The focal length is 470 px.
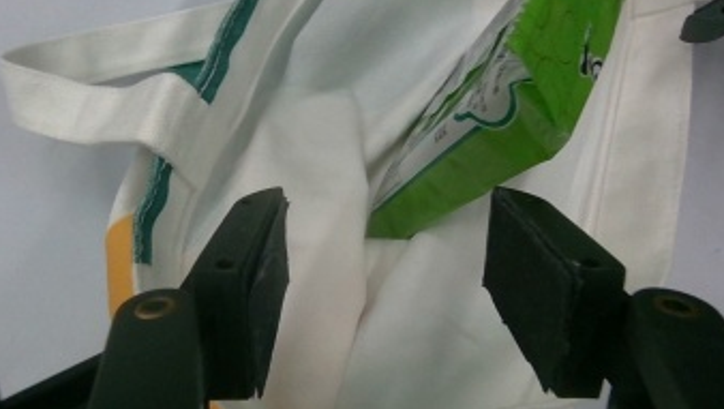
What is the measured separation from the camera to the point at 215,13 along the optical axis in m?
0.218

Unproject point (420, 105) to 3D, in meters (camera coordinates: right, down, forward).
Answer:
(0.029, -0.048, 0.229)

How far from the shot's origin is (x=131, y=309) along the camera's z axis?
0.221 ft

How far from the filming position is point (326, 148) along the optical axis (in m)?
0.198

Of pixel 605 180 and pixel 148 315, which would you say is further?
pixel 605 180

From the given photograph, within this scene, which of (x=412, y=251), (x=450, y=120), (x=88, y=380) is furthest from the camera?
(x=412, y=251)

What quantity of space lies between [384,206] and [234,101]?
7.3cm

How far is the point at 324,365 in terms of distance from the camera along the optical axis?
167 mm

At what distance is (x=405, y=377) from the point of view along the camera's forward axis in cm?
17.7

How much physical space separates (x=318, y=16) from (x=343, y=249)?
0.343 ft

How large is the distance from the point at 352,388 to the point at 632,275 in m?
0.117

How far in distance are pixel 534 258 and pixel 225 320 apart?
53 millimetres

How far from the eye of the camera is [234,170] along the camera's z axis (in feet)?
0.570

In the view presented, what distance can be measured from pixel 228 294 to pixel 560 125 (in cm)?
7.8

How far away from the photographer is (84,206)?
20.6 cm

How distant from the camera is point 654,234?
0.188m

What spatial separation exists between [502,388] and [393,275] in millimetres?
59

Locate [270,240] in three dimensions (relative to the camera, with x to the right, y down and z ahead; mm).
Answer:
(-17, 7, 87)

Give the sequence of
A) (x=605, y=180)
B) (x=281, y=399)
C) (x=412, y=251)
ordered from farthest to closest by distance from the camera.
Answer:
(x=605, y=180) > (x=412, y=251) > (x=281, y=399)

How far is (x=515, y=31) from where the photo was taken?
96 mm

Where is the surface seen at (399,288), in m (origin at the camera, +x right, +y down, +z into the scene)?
(0.014, 0.031, 0.176)

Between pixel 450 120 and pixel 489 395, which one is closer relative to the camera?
pixel 450 120

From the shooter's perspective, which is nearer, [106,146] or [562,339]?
[562,339]
